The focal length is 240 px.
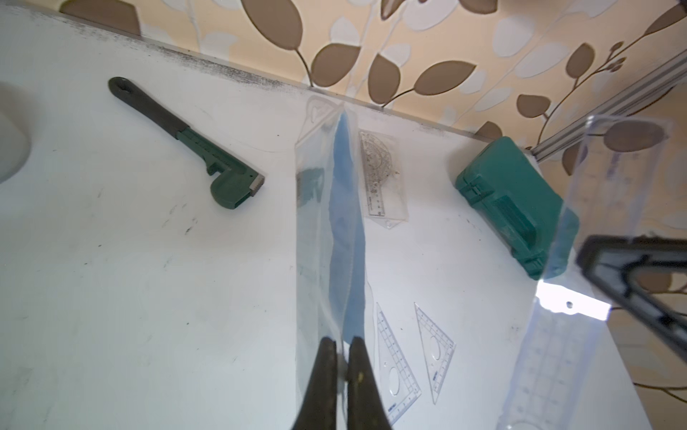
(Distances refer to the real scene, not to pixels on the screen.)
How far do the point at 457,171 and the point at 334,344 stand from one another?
511 mm

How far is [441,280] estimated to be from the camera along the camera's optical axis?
0.39 meters

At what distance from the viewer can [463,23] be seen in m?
0.40

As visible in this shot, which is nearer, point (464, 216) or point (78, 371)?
point (78, 371)

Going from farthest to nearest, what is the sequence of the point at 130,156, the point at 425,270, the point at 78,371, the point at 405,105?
the point at 405,105
the point at 425,270
the point at 130,156
the point at 78,371

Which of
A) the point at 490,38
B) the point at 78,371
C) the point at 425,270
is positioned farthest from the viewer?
the point at 490,38

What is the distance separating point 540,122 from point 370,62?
0.48 m

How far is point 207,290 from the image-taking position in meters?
0.27

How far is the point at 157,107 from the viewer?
31.2 centimetres

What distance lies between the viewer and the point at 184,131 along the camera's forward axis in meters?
0.32

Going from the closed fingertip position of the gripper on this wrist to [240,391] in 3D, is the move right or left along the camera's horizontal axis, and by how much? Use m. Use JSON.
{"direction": "left", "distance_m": 0.104}

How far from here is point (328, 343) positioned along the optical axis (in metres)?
0.09

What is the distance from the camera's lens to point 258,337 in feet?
0.88

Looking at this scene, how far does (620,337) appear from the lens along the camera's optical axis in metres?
0.54

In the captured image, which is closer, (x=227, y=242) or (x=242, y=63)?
(x=227, y=242)

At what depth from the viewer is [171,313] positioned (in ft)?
0.81

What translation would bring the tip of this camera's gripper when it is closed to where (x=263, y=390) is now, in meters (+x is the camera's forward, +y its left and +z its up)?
(0.157, 0.084, -0.123)

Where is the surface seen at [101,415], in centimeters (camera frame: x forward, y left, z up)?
(20.5, 20.7, -16.2)

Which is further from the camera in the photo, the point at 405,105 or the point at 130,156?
the point at 405,105

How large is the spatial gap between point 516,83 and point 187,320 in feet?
2.28

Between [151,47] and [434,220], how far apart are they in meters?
0.52

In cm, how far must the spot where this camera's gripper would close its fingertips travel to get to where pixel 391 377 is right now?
26.1

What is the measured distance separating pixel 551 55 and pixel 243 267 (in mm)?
649

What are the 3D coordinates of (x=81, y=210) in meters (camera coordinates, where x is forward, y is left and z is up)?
(0.254, 0.279, 0.004)

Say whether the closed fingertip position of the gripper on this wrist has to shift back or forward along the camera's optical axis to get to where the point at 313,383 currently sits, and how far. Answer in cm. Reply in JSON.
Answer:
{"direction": "back", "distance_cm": 2.4}

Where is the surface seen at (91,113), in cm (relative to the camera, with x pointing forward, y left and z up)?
(29.4, 31.0, 11.7)

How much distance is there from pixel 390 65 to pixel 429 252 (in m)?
0.33
